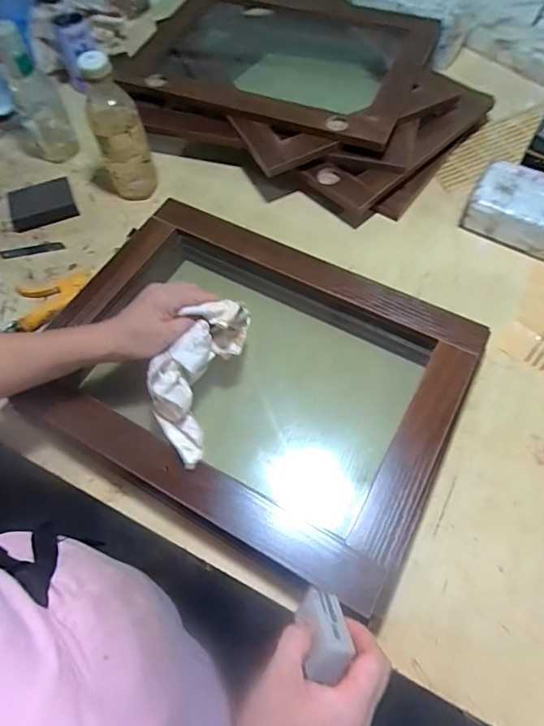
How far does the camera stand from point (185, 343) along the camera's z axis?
0.510 meters

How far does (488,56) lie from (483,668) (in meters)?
0.961

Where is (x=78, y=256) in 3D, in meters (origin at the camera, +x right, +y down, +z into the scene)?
(-0.312, -0.172, 0.741)

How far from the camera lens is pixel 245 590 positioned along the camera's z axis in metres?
0.478

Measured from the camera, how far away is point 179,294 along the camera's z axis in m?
0.527

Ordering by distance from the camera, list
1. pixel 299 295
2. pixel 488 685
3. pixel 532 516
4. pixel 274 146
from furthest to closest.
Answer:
pixel 274 146 > pixel 299 295 > pixel 532 516 > pixel 488 685

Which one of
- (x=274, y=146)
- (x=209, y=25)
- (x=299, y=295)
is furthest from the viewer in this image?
(x=209, y=25)

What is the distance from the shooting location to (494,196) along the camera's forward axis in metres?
0.659

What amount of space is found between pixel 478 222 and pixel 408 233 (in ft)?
0.324

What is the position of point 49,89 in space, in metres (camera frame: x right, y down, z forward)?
(-0.408, -0.500, 0.842)

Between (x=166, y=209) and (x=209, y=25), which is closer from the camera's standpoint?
(x=166, y=209)

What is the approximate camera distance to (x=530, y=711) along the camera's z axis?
1.366ft

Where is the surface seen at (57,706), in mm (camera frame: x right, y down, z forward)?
(-117, 186, 250)

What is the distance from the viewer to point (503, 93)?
2.741 ft

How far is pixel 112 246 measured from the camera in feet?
2.397

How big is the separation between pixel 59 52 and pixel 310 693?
133.2 centimetres

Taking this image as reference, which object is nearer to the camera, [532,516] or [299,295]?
[532,516]

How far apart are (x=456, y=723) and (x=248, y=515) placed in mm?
1156

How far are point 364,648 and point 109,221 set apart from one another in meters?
0.717

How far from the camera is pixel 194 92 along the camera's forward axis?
2.632 ft

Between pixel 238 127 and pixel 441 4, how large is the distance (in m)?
0.454

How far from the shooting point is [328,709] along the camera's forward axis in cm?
30.8
